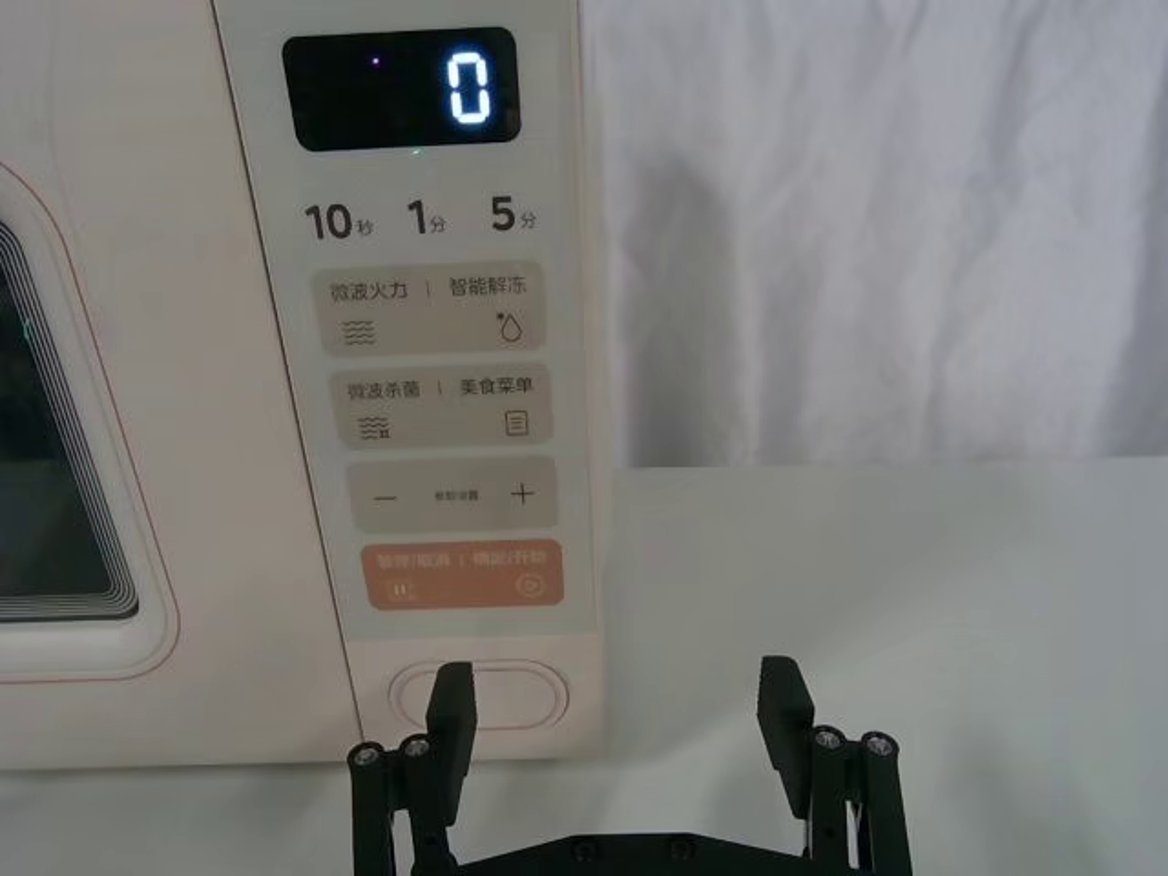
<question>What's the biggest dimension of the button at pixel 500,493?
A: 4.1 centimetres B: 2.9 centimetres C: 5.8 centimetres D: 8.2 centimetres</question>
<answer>C</answer>
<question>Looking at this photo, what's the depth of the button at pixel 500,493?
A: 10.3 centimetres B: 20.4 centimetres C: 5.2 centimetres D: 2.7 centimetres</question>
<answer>B</answer>
